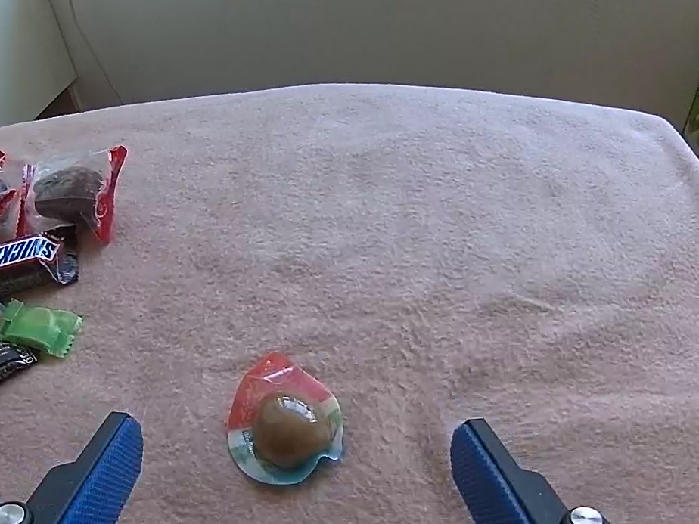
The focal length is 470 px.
Q1. how wide the round candy at (291, 429) is, in mm? No need to be exact. Answer in JSON.
A1. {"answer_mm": 26}

Q2. The round candy at (291, 429) is how far from the pink cloth at (544, 269), in mm? No need to be exact. Answer in JSON.
A2. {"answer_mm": 135}

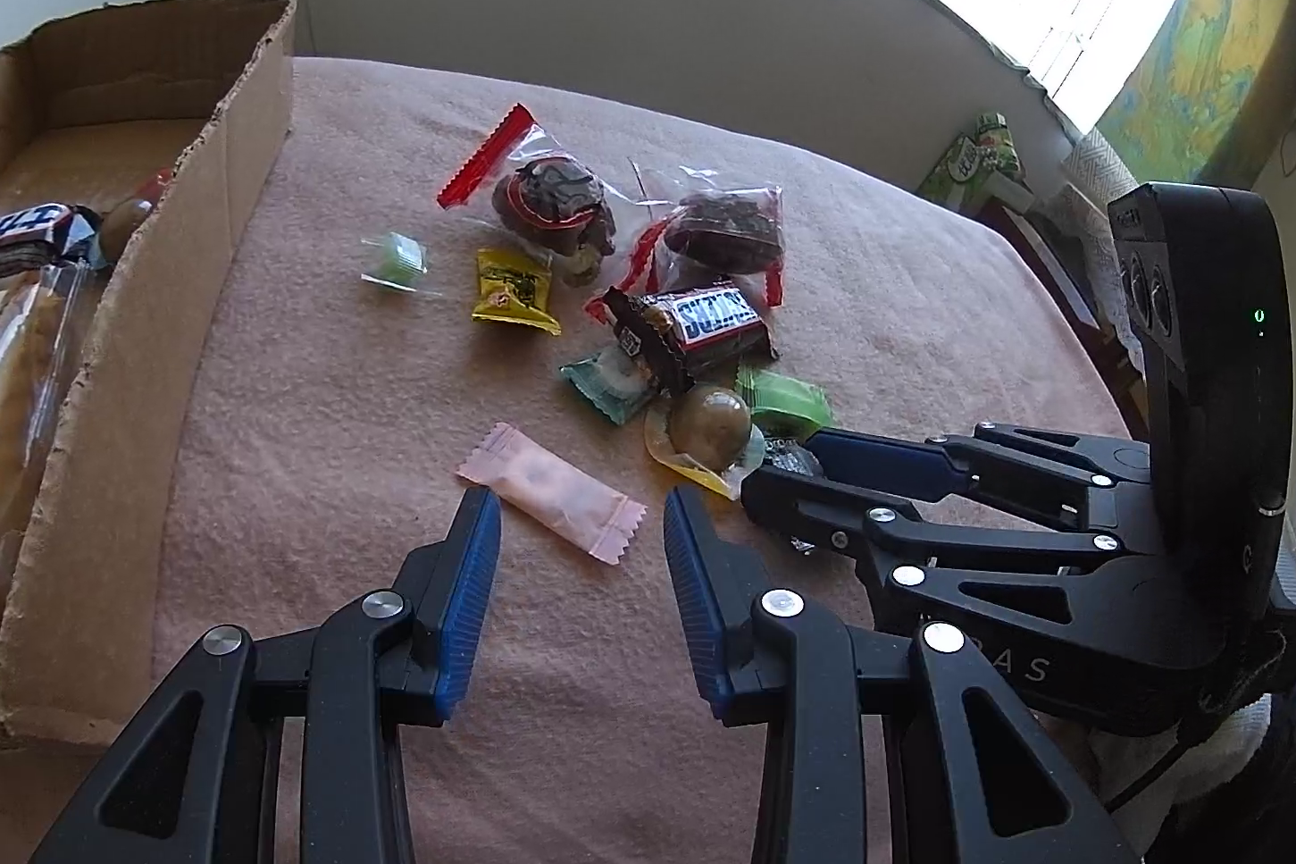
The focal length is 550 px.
Q3. The pink blanket at (581, 791) is how far from the pale pink candy at (581, 508), in mm? No need to be exact. Answer in JSON.
A3. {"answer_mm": 75}

